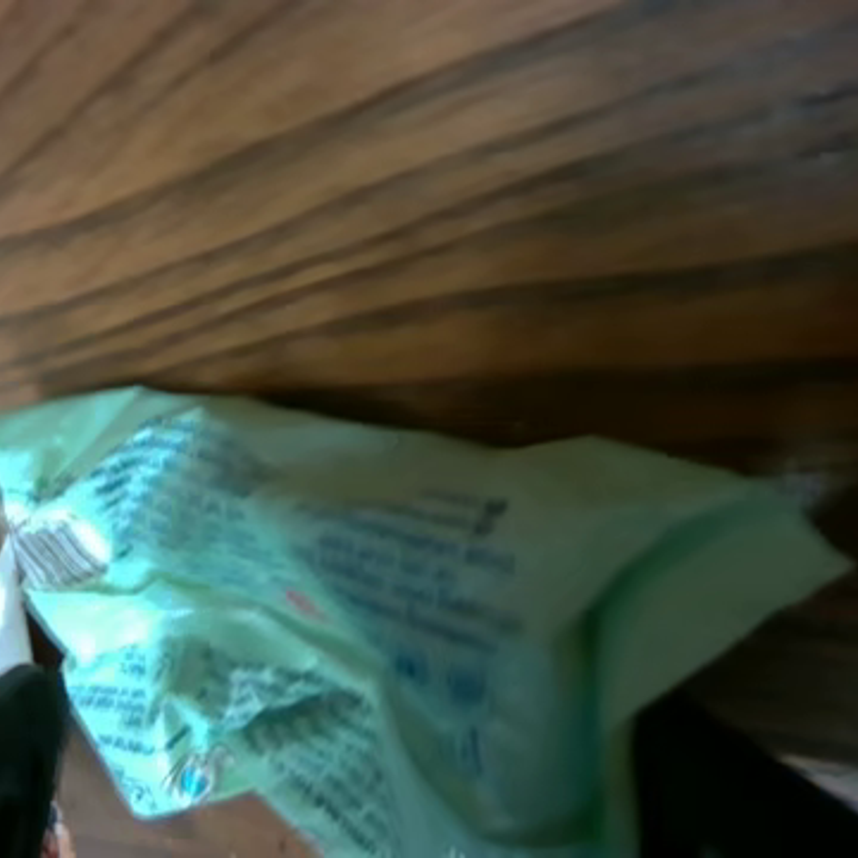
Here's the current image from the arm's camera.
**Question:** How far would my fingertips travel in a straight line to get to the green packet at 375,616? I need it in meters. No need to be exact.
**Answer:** 0.02

